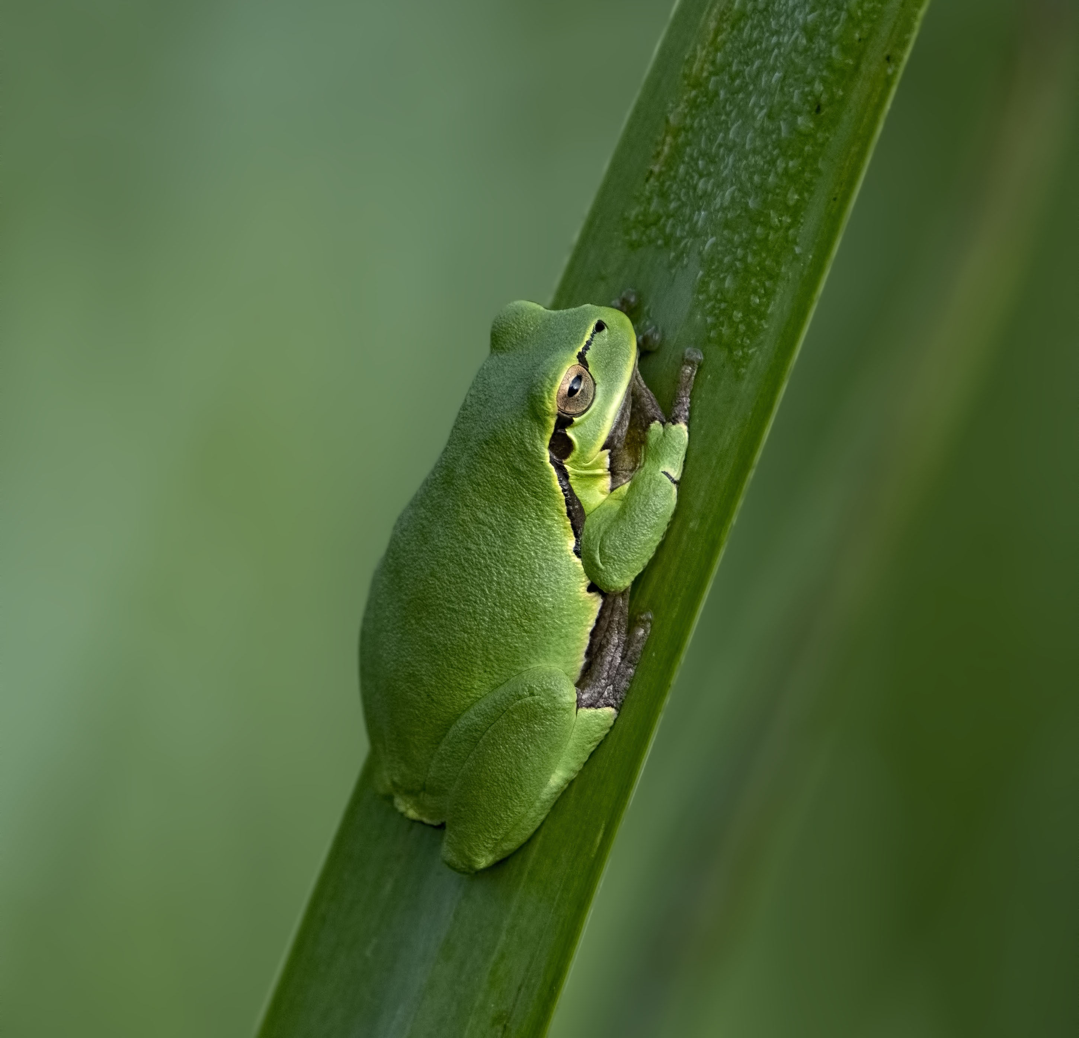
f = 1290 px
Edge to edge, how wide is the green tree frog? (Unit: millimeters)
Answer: 19 mm
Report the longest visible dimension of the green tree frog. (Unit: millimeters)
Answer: 40 mm
